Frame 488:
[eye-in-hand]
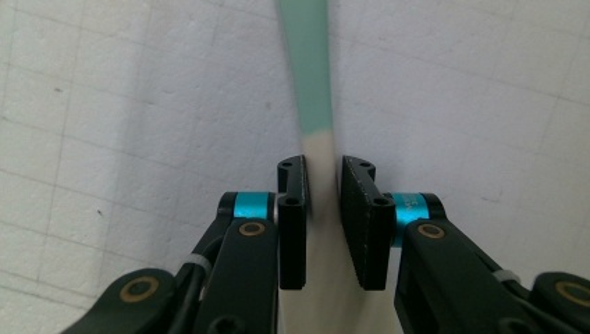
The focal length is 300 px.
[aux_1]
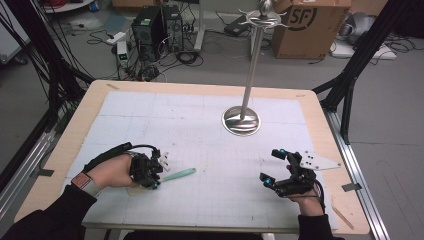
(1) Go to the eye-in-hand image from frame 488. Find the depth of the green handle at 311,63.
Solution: About 0.104 m.
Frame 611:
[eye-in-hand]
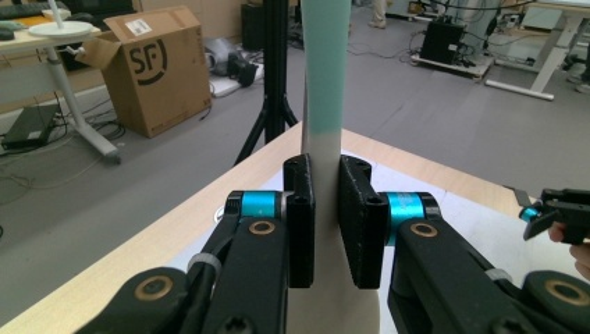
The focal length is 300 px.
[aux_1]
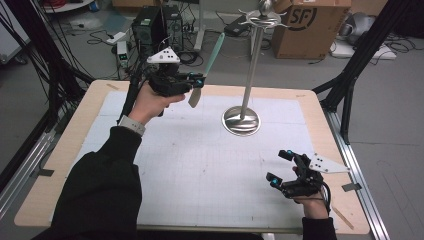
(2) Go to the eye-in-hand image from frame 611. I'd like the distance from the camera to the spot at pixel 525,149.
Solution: About 1.826 m.
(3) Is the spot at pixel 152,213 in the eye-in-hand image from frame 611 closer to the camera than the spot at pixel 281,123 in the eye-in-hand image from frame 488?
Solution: No.
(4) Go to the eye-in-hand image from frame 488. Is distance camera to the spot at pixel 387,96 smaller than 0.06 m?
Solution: No.
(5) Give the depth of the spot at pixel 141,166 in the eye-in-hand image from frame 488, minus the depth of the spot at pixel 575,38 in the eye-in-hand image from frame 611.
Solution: -2.193 m.
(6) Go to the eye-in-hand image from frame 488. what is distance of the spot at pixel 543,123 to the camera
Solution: About 0.104 m.
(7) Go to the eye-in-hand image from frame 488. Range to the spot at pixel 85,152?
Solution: About 0.112 m.
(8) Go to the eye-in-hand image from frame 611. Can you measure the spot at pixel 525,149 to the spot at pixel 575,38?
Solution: About 1.247 m.
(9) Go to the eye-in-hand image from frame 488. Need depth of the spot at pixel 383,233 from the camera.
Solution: About 0.072 m.
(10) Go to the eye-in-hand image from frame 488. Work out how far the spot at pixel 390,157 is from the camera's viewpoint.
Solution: About 0.108 m.
